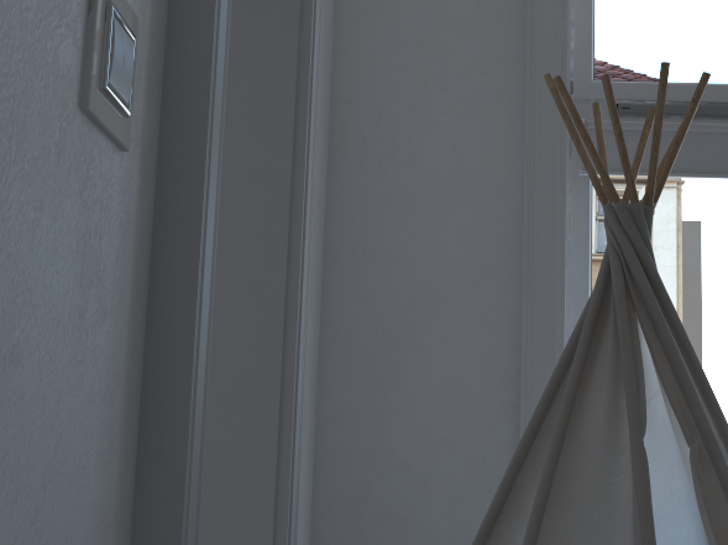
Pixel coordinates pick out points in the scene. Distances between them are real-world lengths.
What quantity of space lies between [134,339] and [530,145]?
1.88 metres

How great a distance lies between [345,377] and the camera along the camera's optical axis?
2757 mm

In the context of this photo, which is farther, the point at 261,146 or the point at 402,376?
the point at 402,376

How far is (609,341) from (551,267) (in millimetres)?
718

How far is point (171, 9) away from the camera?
46.1 inches

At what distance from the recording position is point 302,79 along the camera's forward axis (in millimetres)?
2044

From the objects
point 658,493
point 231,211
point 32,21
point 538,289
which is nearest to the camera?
point 32,21

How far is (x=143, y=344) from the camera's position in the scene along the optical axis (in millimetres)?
1109

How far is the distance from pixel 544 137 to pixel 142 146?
1852 millimetres

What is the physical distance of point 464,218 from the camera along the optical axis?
111 inches

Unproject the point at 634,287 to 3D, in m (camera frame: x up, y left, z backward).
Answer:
(-0.03, -0.51, -2.05)

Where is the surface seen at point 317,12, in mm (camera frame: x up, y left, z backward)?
(497, 89, -2115)

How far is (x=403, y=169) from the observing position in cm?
284

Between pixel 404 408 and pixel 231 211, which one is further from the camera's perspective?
pixel 404 408

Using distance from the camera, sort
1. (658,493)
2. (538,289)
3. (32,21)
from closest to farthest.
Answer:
1. (32,21)
2. (658,493)
3. (538,289)

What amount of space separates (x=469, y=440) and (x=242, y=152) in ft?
3.47

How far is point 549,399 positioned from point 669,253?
3.20 ft

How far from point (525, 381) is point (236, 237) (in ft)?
3.27

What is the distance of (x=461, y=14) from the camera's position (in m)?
2.90

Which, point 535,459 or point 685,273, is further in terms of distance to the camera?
point 685,273

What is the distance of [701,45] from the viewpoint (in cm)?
299

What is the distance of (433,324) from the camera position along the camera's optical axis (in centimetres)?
277

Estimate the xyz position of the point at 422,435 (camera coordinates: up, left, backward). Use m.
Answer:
(-0.41, -0.15, -2.72)
